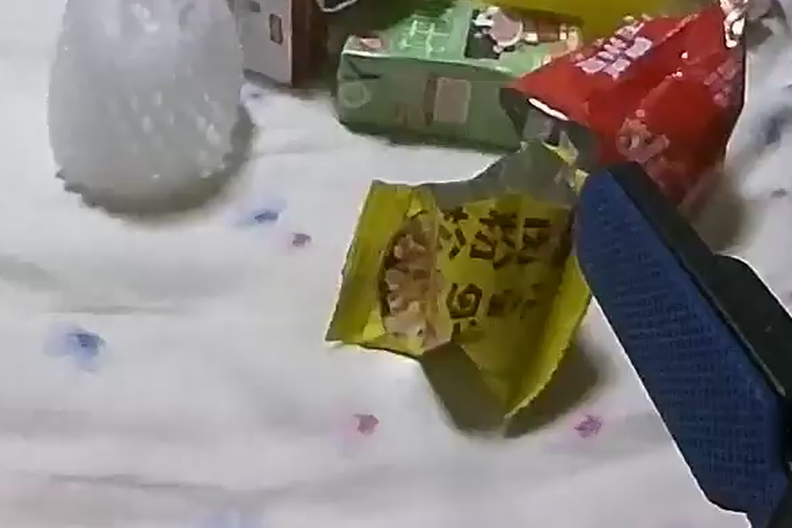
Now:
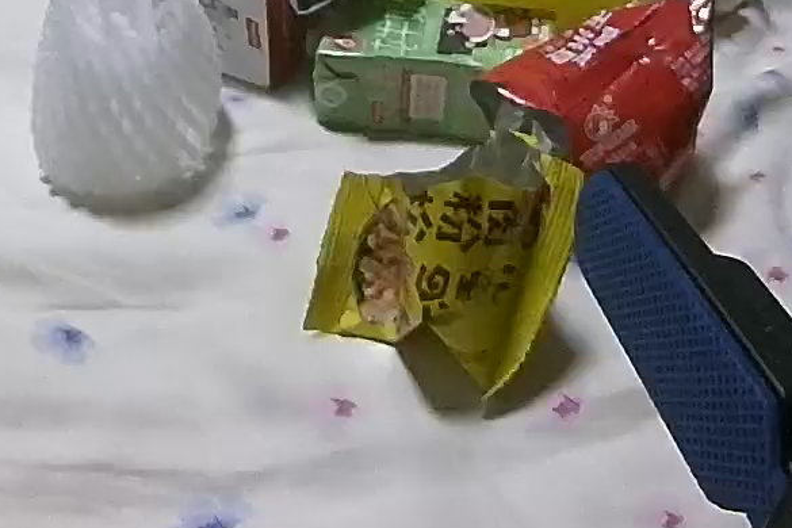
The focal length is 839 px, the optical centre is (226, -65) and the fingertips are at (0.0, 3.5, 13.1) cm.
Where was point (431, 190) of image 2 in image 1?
[465, 206]
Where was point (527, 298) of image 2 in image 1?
[555, 317]
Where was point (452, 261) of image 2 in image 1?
[485, 280]
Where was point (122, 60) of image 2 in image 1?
[143, 55]
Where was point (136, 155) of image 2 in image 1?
[154, 153]
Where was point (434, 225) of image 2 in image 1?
[468, 242]
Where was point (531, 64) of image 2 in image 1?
[563, 74]
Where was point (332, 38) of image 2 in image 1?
[357, 37]
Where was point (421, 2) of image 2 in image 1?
[448, 2]
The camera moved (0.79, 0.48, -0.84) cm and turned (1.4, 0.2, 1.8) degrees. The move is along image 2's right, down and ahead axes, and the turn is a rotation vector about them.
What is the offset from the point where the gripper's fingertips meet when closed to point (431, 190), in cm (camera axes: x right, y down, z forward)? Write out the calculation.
Match in image 1: (465, 206)
Lens distortion: too large to triangulate
Depth ≈ 18.4 cm
Right of the camera ≈ 4.7 cm
Down from the camera ≈ 5.9 cm
Offset = (right, down, depth) - fingertips = (4.7, 5.9, 18.4) - (0.0, 3.5, 13.1) = (4.7, 2.4, 5.3) cm
Would the fingertips close on that exact spot? no
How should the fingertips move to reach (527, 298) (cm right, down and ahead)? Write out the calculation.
Match in image 1: (555, 317)
Lens distortion: too large to triangulate
Depth ≈ 18.2 cm
Right of the camera ≈ 7.4 cm
Down from the camera ≈ 8.9 cm
Offset = (right, down, depth) - fingertips = (7.4, 8.9, 18.2) - (0.0, 3.5, 13.1) = (7.4, 5.4, 5.1) cm
Would the fingertips close on that exact spot? no
